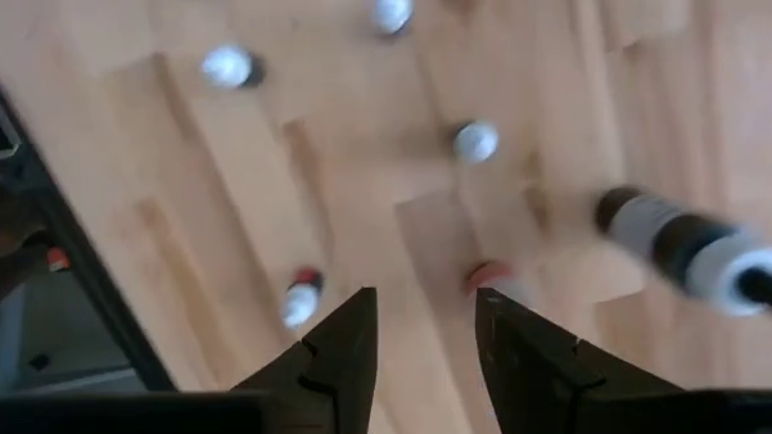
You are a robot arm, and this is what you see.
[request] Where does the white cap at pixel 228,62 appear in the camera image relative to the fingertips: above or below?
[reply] In the camera image, the white cap at pixel 228,62 is above the fingertips.
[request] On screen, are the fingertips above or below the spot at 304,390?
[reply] In the image, the fingertips are above the spot at 304,390.
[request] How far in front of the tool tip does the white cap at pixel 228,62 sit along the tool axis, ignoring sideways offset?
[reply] The gripper's remaining advance to be level with the white cap at pixel 228,62 is 10.6 centimeters.
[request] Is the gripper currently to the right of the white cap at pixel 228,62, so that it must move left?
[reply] yes
